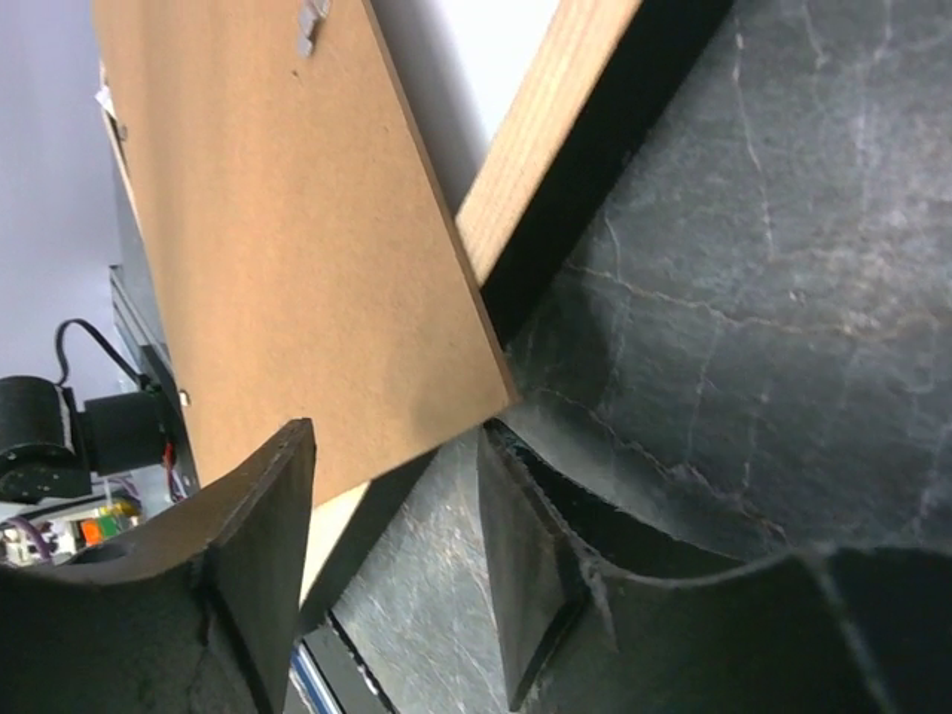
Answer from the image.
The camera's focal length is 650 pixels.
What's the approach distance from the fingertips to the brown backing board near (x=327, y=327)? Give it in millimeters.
Roughly 49 mm.
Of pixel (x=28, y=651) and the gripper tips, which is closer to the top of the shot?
The gripper tips are closer to the top edge than pixel (x=28, y=651).
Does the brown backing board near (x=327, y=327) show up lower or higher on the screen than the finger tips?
In the picture, the brown backing board near (x=327, y=327) appears higher than the finger tips.
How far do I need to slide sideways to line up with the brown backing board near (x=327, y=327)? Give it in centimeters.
Maybe 2.1 cm left.
